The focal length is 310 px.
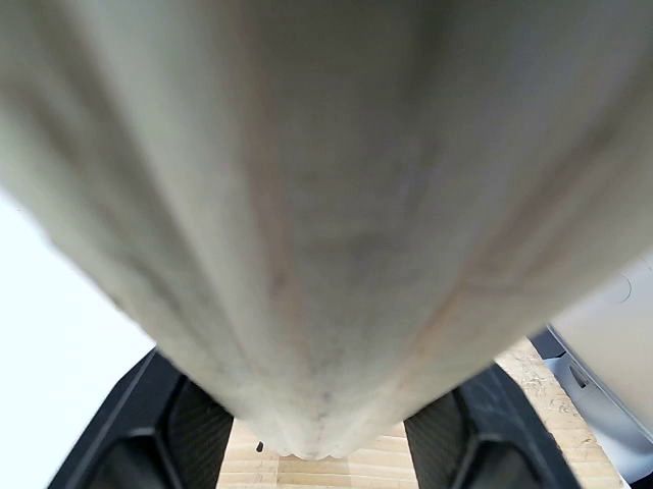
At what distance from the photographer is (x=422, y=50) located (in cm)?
3.3

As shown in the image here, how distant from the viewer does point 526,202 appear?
0.041m

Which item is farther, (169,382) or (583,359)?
(583,359)

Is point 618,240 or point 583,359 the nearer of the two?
point 618,240

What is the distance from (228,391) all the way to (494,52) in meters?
0.072

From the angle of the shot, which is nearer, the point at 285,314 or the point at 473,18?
the point at 473,18

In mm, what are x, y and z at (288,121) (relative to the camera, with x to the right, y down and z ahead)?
(-5, -18, 37)

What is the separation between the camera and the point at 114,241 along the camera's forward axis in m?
0.048

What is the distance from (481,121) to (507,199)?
0.011 metres

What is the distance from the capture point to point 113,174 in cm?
4.3

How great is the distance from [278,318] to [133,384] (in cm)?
3.3

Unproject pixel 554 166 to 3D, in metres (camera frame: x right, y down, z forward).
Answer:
(0.029, -0.013, 0.039)

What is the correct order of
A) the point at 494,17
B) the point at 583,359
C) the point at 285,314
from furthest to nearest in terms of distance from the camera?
the point at 583,359 > the point at 285,314 > the point at 494,17

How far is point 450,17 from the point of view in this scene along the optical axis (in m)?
0.031

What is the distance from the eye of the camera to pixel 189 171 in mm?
42

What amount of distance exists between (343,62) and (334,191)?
14mm

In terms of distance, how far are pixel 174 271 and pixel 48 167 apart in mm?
22

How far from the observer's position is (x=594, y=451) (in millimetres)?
148

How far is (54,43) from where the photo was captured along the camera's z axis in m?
0.036

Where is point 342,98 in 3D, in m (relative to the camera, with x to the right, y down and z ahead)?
(0.002, -0.019, 0.036)

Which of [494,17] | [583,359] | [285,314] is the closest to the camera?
[494,17]

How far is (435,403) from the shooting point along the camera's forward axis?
0.218 ft
